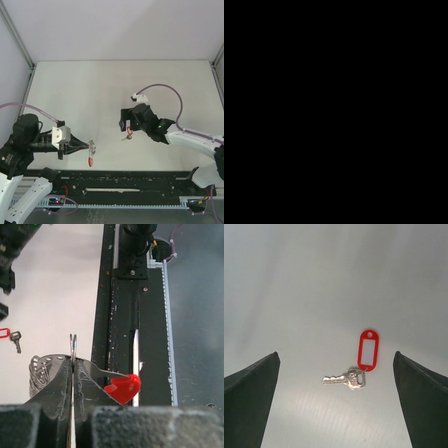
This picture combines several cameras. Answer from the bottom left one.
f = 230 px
Depth reading at point (x=106, y=293) in centimeters?

roughly 53.8 centimeters

Identify the one closer to the camera: point (x=112, y=224) or point (x=19, y=265).

point (x=19, y=265)

Looking at this photo, would you say point (x=122, y=319) is nearer to the camera than point (x=62, y=248)? Yes or no?

yes

Find the difference in distance from the camera, point (x=205, y=318) versus point (x=221, y=393). Use centimeters.

roughly 7.3 centimeters

How far apart are point (x=122, y=319) and the black rail at (x=125, y=289) in real space, point to point in centimeters?

roughly 8.1 centimeters

How far away from the viewer does the black rail at (x=125, y=289) sit in centimeters?

roughly 53.8 centimeters

Between point (x=205, y=318) and point (x=19, y=265), what's the distance in centimeters?

roughly 46.1 centimeters

